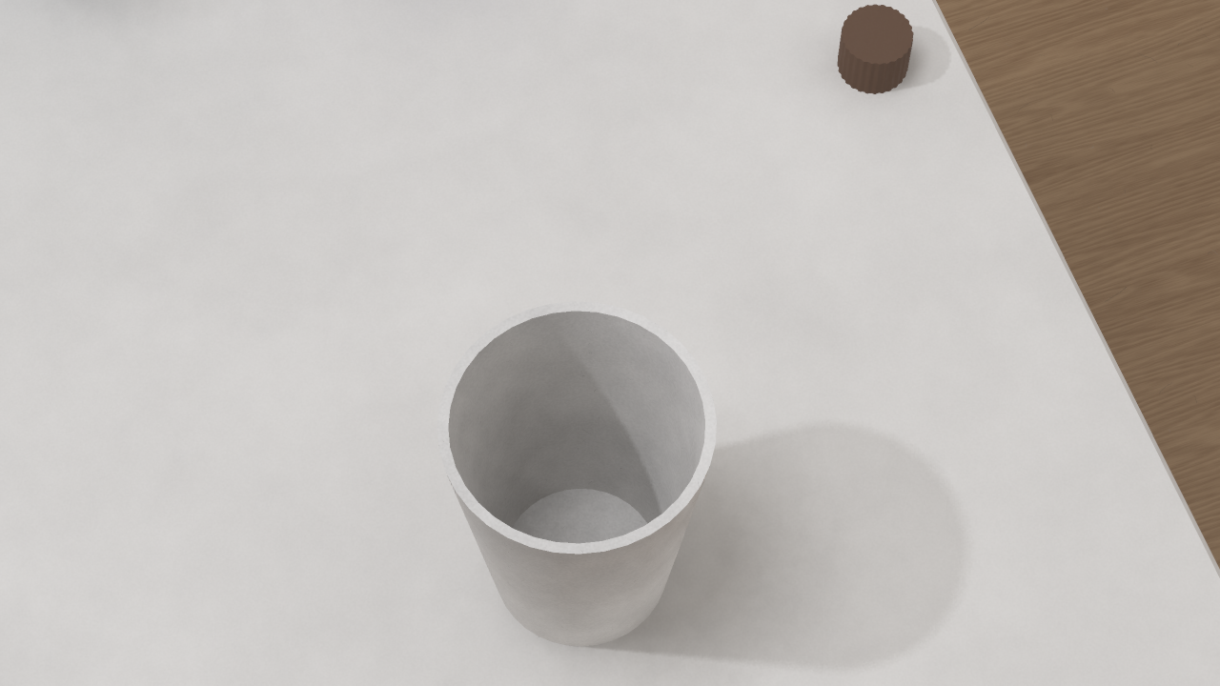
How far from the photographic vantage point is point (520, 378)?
0.740 m

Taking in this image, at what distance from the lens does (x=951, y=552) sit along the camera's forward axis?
2.604 feet

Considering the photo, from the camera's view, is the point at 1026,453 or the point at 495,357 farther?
the point at 1026,453

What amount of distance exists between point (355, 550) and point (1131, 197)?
0.941m

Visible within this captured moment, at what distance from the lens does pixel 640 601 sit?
755mm

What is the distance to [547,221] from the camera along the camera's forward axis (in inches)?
33.34

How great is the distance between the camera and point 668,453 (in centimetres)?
75.2

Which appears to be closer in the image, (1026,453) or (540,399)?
(540,399)

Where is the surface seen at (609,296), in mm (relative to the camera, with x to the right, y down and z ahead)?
(0, -15, 834)

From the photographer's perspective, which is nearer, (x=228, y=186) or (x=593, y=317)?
(x=593, y=317)

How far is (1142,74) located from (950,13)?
0.129 m

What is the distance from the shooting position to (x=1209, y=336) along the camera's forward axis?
1587 mm

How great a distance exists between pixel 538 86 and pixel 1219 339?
2.692 feet

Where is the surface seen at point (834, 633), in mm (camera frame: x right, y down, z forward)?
(67, 87, 782)

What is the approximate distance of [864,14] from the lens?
0.862 metres

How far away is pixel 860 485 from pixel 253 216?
0.705 feet

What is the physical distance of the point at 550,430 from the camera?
2.521 feet
